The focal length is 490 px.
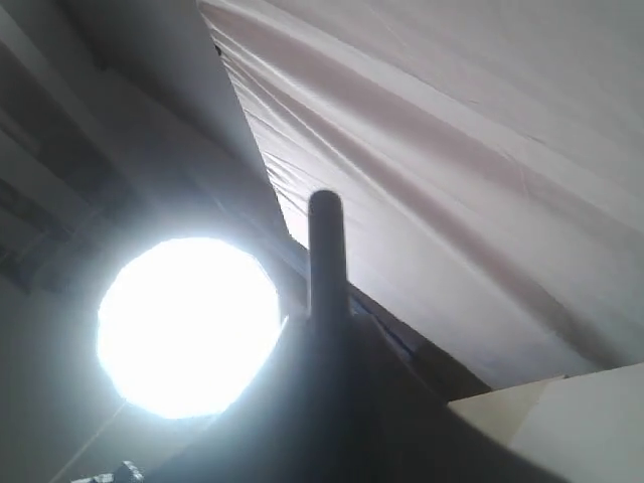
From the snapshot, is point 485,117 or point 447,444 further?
point 485,117

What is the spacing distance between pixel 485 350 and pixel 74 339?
303.4cm

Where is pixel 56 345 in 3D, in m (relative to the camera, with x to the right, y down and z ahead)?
(-1.832, 0.871, 3.479)

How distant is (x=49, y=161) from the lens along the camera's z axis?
3.21m

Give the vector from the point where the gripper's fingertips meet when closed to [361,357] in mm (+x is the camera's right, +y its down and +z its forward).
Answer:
(6, -8, -26)

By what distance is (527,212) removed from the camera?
755 millimetres

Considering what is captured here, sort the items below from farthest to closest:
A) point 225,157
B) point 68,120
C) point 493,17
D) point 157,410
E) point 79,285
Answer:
point 79,285, point 68,120, point 225,157, point 157,410, point 493,17

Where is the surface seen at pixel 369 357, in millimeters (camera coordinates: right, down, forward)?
(9, 26, 94)

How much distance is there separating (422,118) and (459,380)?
212.9cm

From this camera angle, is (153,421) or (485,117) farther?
(153,421)

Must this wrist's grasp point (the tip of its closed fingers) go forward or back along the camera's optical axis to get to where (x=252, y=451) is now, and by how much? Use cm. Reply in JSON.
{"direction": "back", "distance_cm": 5.3}

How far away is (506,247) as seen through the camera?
2.951 feet

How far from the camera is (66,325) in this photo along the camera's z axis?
139.38 inches

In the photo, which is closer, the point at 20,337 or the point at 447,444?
the point at 447,444

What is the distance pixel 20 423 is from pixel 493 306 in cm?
334.6

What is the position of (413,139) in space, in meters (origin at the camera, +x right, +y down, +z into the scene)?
(0.153, -0.134, 0.819)

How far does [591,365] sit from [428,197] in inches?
20.62

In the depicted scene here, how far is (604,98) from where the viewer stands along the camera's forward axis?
1.605ft

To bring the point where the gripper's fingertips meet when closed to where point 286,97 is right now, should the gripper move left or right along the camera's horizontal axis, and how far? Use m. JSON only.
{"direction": "left", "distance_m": 0.074}

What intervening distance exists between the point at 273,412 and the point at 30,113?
3.44 m

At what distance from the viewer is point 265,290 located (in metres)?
2.78

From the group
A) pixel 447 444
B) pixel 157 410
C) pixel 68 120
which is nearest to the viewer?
pixel 447 444

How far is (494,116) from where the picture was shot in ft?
2.06

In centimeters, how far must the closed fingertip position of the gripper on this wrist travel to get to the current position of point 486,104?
56.8

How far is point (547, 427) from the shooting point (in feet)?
2.55

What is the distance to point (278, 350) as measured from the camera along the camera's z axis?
0.325 feet

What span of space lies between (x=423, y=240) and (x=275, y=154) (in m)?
0.54
